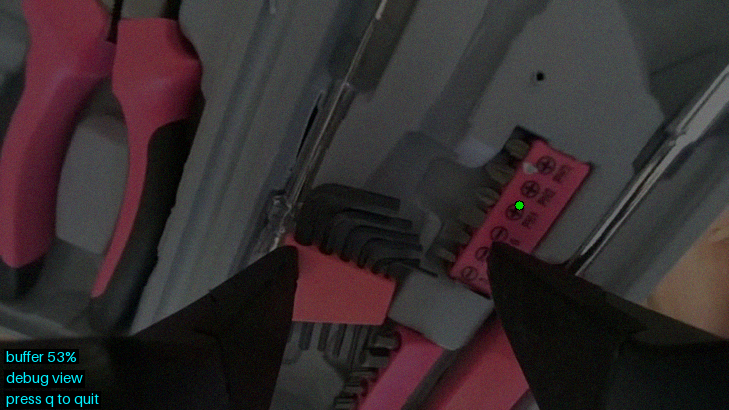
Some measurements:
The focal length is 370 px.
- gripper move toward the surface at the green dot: 3.4 cm to the right, 1.9 cm up, 0.3 cm forward
